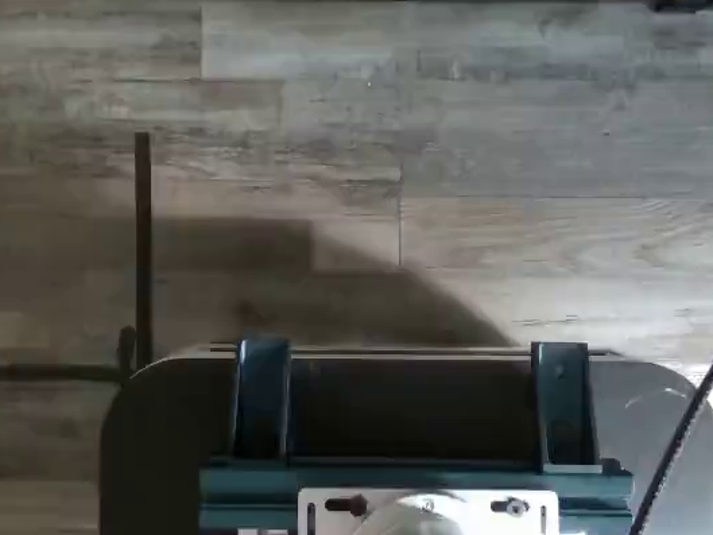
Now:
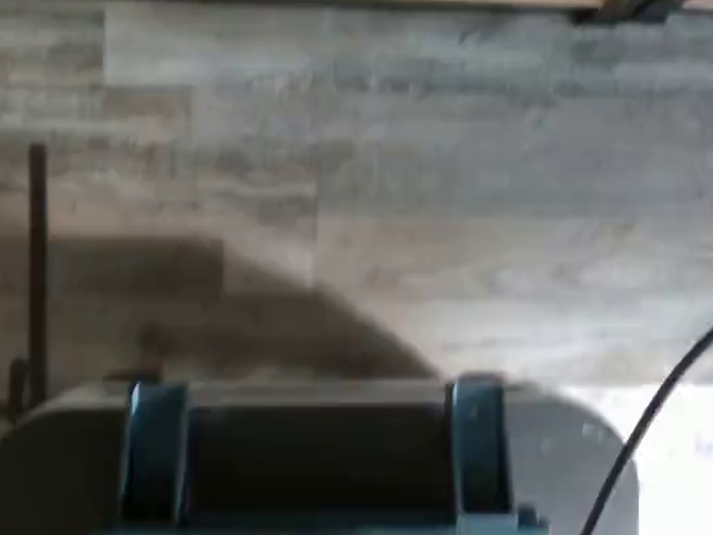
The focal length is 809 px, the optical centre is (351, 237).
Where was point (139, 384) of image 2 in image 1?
[245, 339]
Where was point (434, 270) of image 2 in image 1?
[515, 250]
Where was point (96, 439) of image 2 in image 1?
[208, 388]
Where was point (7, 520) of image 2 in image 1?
[128, 461]
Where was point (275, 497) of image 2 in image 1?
[370, 446]
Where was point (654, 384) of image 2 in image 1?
out of view
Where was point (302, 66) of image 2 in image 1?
[387, 56]
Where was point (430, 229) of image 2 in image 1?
[511, 211]
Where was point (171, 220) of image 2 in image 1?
[264, 203]
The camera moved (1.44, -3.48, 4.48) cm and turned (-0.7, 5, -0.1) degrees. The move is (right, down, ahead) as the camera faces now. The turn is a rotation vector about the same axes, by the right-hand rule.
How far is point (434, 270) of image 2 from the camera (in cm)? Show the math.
In image 1: (515, 250)
Lens distortion: small
Without the rotation = (515, 250) rotated by (0.7, -5, 0.1) degrees = (443, 240)
Parallax in y = 240 − 270 = -30 px
Pixels from centre = 240 − 237 = 3 px
Depth = (focal length × move down − pixels from centre × move ahead) / parallax = (809 × (-3.48) − 3 × 4.48) / (-30) = (-2815.32 − 13.44) / (-30) = -2828.76 / (-30) = 94.3 cm
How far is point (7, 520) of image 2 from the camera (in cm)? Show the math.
In image 1: (128, 461)
Lens distortion: small
Without the rotation = (128, 461) rotated by (0.7, -5, 0.1) degrees = (50, 456)
Parallax in y = 456 − 520 = -64 px
Pixels from centre = 456 − 237 = 219 px
Depth = (focal length × move down − pixels from centre × move ahead) / parallax = (809 × (-3.48) − 219 × 4.48) / (-64) = (-2815.32 − 981.12) / (-64) = -3796.44 / (-64) = 59.3 cm
